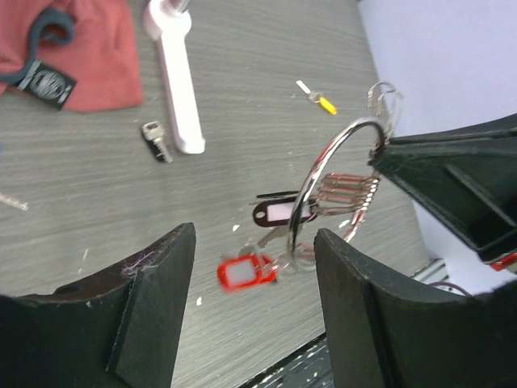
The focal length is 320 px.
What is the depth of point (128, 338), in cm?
7.3
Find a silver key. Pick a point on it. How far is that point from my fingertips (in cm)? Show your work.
Where the fingertips would meet: at (253, 231), depth ~ 14.9 cm
Silver key: at (153, 131), depth ~ 38.4 cm
Ahead = object depth - fingertip depth = 38.4 - 14.9 = 23.5 cm
Right of the fingertips ~ -12.5 cm
Down from the fingertips ~ -9.5 cm
Distance = sqrt(ahead**2 + right**2 + down**2) = sqrt(23.5**2 + (-12.5)**2 + (-9.5)**2) = 28.3 cm
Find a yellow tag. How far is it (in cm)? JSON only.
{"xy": [325, 104], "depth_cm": 61.0}
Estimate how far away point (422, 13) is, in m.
0.734
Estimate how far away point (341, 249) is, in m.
0.110
